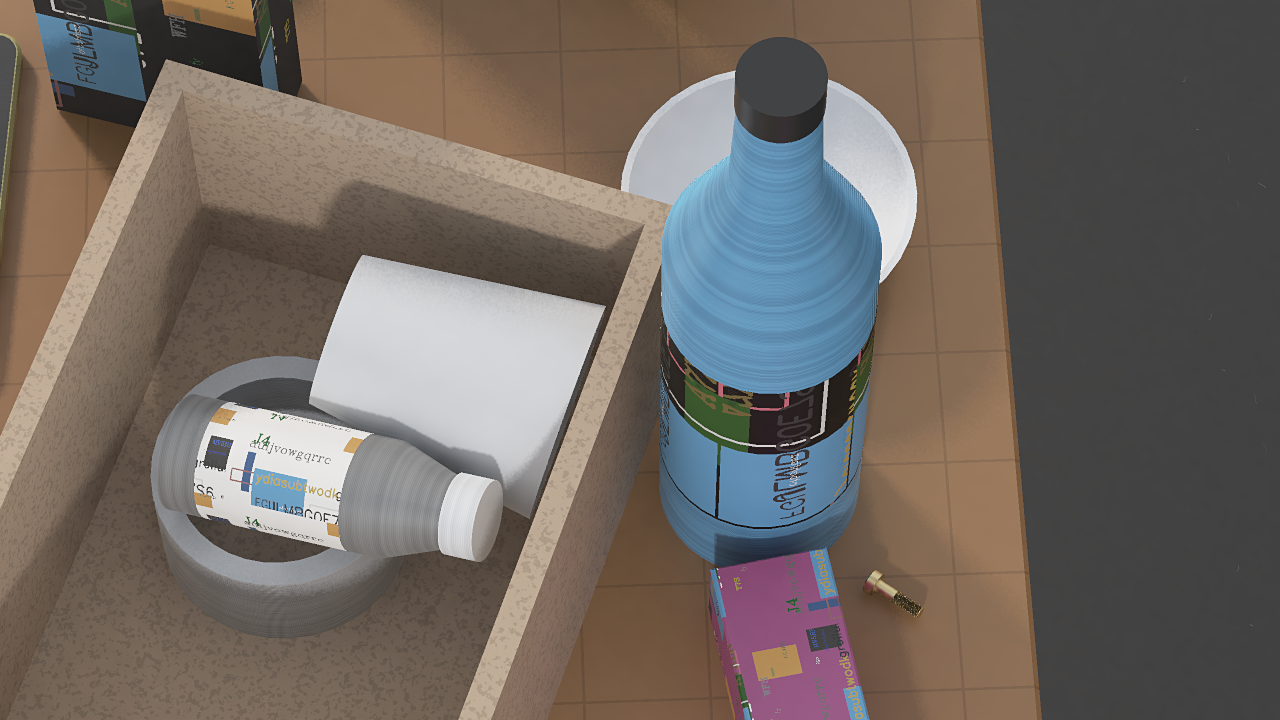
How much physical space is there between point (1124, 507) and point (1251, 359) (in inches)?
5.09

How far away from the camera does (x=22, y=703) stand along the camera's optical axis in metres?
1.695

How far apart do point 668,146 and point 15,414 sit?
12.08 inches

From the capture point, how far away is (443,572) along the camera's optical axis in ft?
5.642

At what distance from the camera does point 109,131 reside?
1.811 metres

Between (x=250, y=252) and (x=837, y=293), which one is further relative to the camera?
(x=250, y=252)

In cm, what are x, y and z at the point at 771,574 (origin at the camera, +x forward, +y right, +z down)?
(168.0, 4.8, 7.9)

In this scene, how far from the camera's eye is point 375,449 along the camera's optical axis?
1635 millimetres

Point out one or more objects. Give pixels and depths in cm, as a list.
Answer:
- bolt (890, 593): 171.1 cm

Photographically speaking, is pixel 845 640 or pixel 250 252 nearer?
pixel 845 640

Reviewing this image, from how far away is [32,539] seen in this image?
1.655 metres

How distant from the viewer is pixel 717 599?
167.6 cm

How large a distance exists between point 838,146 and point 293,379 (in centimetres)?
24.5

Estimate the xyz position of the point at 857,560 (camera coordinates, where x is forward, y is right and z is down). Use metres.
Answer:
(1.725, 0.082, 0.076)

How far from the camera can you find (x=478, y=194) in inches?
65.99

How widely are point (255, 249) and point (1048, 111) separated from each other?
1.168m

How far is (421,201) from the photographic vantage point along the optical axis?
169.5 cm

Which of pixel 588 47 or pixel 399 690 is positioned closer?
pixel 399 690
